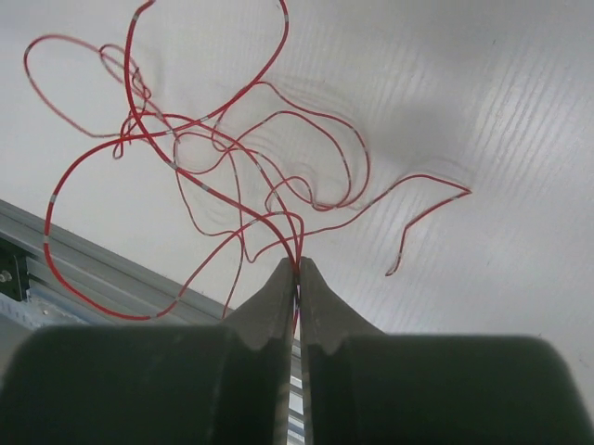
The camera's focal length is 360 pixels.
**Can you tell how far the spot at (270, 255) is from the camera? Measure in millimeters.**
272 millimeters

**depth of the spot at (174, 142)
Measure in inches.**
10.5 inches

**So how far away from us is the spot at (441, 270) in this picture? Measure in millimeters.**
230 millimeters

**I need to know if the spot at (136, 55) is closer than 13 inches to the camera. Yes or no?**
Yes

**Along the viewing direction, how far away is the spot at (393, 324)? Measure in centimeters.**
25.6 centimeters

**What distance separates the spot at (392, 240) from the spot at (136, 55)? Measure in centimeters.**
21.7 centimeters

